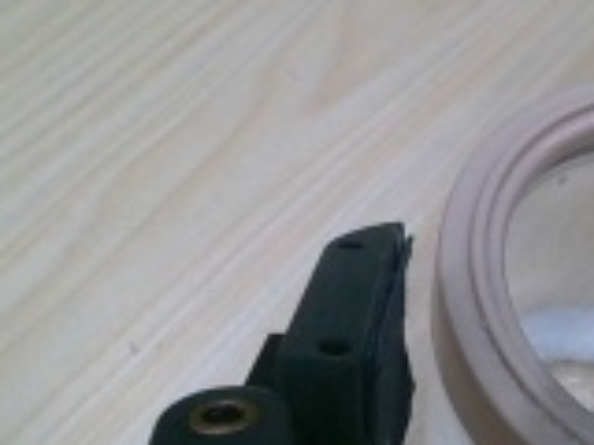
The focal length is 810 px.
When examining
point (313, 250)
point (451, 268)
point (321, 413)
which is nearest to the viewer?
point (321, 413)

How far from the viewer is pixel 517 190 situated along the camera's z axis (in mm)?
108

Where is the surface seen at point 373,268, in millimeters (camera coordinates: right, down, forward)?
(9, 6, 98)

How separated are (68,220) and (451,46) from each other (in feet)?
0.431

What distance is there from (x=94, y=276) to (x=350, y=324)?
0.519 ft

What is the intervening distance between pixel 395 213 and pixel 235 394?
16.0cm

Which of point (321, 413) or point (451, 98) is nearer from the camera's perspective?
point (321, 413)

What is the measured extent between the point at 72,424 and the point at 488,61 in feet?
0.548

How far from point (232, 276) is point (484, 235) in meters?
0.133

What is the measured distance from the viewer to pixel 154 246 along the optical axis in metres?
0.235

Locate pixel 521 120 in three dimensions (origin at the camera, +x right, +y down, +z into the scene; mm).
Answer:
(33, -15, 116)

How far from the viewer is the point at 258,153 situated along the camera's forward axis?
252 mm

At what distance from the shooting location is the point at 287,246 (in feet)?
0.755

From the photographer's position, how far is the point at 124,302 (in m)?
0.225

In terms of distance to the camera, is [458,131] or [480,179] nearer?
[480,179]

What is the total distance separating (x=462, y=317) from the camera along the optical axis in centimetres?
9.6

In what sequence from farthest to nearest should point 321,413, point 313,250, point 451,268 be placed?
point 313,250 → point 451,268 → point 321,413

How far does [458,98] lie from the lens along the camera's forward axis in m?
0.258

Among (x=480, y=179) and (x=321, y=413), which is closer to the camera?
(x=321, y=413)

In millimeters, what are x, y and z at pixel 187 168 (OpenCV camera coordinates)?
(-30, -15, 251)

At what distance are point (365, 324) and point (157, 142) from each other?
7.21 inches

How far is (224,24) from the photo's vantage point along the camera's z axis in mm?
287

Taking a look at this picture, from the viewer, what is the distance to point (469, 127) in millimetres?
250
